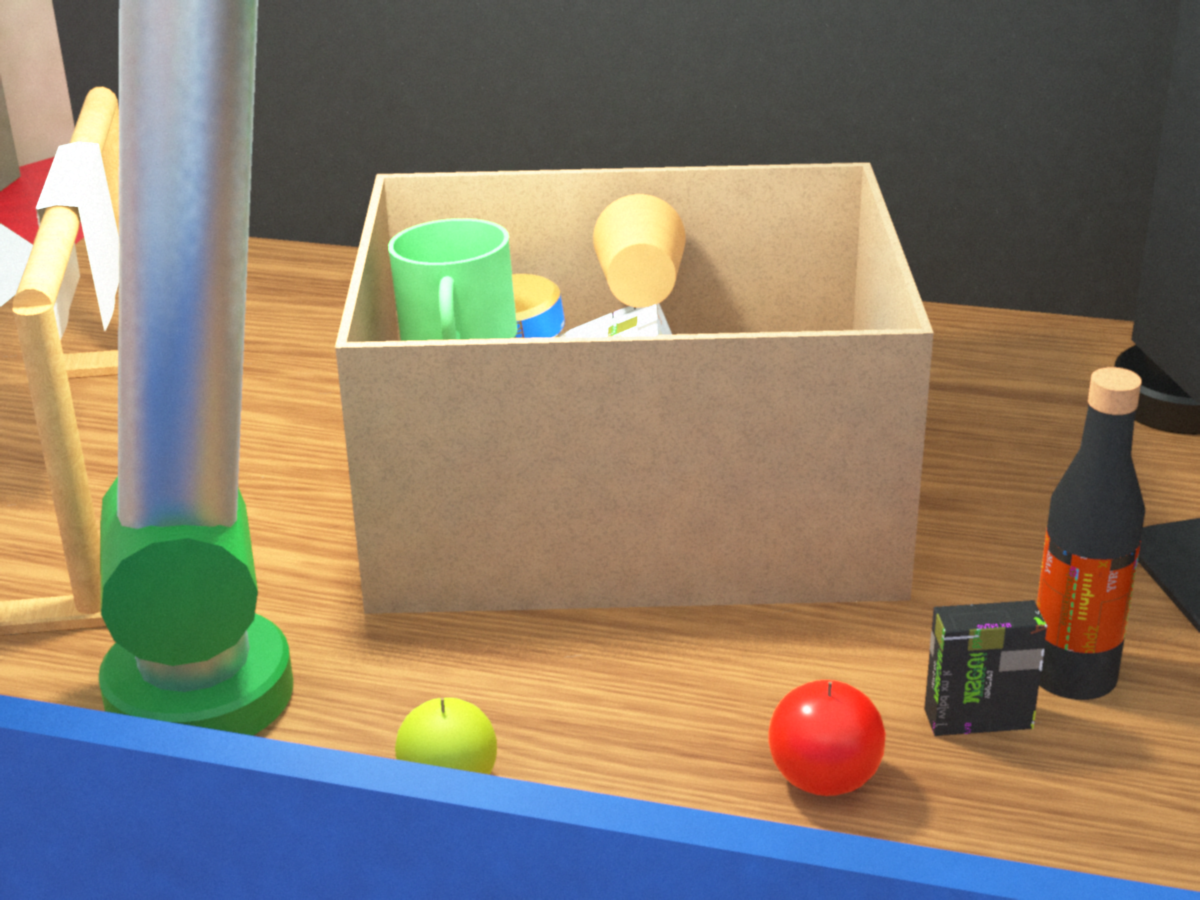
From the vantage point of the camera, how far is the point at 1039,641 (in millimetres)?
1151

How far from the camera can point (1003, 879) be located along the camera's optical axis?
2.255ft

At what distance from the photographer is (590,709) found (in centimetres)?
121.6

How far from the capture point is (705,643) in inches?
50.24

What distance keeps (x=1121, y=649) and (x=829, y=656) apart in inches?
7.76

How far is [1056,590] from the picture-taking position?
118.2 cm

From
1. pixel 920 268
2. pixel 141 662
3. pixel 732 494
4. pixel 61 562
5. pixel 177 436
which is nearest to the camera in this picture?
pixel 177 436

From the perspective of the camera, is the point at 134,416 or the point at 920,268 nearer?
the point at 134,416

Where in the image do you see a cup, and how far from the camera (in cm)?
[640, 248], 137.3 cm

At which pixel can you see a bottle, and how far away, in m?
(1093,547), 1.151 m

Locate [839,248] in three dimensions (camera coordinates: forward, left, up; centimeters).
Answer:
(149.1, -19.9, 16.7)

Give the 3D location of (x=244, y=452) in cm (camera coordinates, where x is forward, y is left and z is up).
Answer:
(151.5, 30.0, -0.2)

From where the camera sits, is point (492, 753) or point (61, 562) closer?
point (492, 753)

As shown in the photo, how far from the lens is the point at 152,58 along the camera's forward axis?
3.211 feet

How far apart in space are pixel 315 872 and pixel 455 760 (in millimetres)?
338

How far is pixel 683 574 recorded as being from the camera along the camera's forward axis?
4.268 feet

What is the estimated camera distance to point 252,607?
3.759ft

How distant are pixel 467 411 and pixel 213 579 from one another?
21.1 cm

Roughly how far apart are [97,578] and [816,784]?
538mm
